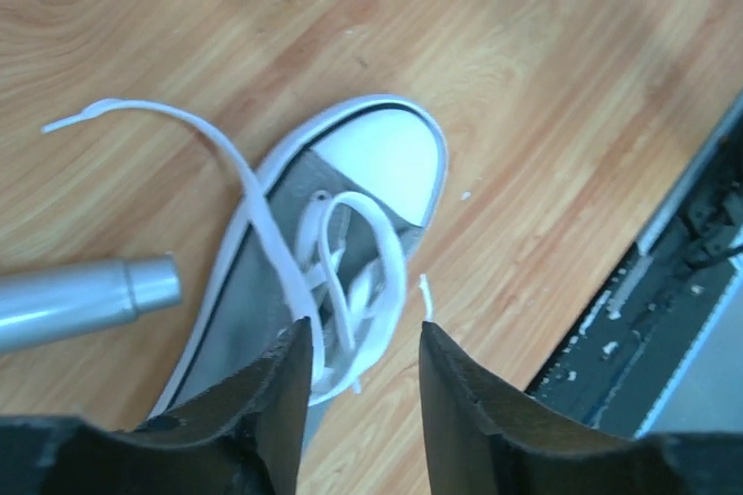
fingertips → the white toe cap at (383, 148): 13 centimetres
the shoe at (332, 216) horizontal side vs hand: left
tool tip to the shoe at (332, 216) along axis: 8 centimetres
